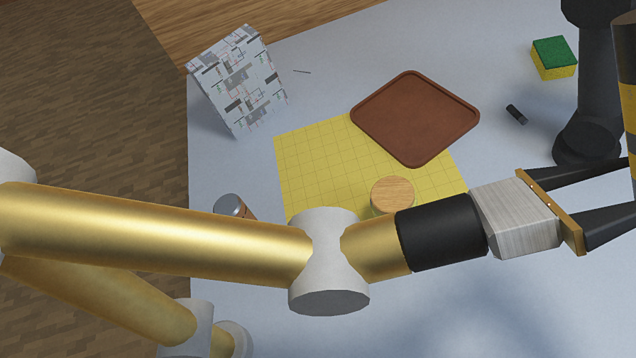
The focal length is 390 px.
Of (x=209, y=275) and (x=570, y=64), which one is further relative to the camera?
(x=570, y=64)

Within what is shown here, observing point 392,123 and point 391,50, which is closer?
point 392,123

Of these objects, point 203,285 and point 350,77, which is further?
point 350,77

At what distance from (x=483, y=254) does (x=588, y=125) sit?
43.0 cm

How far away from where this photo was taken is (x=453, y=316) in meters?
0.607

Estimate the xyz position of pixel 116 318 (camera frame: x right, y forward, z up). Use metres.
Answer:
(-0.209, 0.407, -0.144)

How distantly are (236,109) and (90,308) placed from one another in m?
0.583

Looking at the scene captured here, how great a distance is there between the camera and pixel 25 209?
0.873 feet

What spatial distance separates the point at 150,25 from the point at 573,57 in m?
0.986

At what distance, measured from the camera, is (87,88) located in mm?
2507

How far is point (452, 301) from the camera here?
620 mm

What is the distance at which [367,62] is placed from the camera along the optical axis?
0.985 m

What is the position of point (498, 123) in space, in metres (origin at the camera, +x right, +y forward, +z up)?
(0.361, 0.785, 0.111)

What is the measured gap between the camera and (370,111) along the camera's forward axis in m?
0.884

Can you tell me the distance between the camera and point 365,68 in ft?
3.199

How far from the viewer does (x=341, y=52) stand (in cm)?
103.4

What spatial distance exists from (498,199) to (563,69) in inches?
24.88
